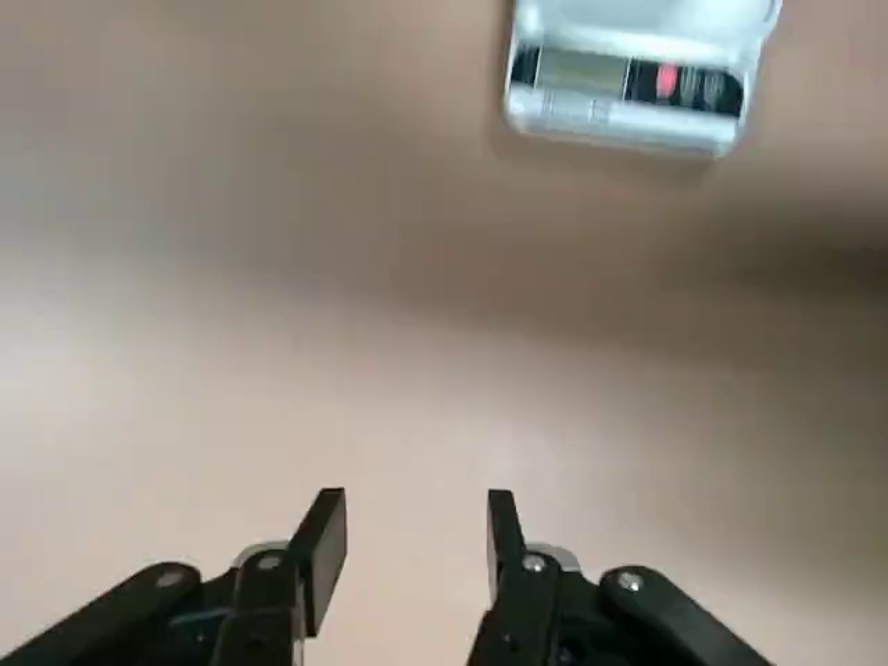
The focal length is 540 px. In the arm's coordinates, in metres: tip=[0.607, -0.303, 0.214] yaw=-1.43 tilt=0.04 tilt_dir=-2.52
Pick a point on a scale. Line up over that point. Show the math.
Scale: at (638, 82)
Where the gripper would land: (434, 365)
Error right in the picture ≈ 0.126 m
Error up in the picture ≈ 0.177 m
Picture right, in the arm's axes = (cos(yaw), sin(yaw)) = (cos(-1.43), sin(-1.43)) = (0.140, -0.990)
Picture up, in the arm's axes = (-sin(yaw), cos(yaw)) = (0.990, 0.140)
Move = error right · picture right + error up · picture up = 0.126 · (0.140, -0.990) + 0.177 · (0.990, 0.140) = (0.193, -0.100) m
Target = tip + move = (0.607, -0.303) + (0.193, -0.100) = (0.800, -0.403) m
Length of the move = √(0.193² + (-0.100)²) = 0.217 m
Lined up before the move (within 0.02 m)? 0.217 ≥ 0.02, so no
